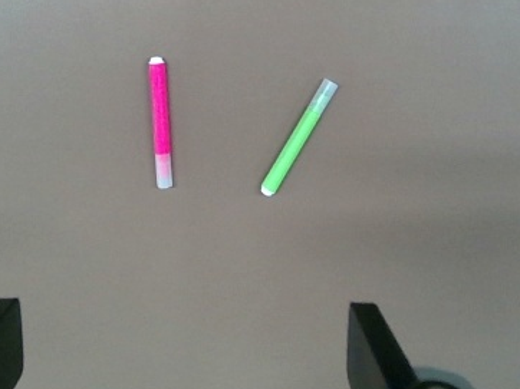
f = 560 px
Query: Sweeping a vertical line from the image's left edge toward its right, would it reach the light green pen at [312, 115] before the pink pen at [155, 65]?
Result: No
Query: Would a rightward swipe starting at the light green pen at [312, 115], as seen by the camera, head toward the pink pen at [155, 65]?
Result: No
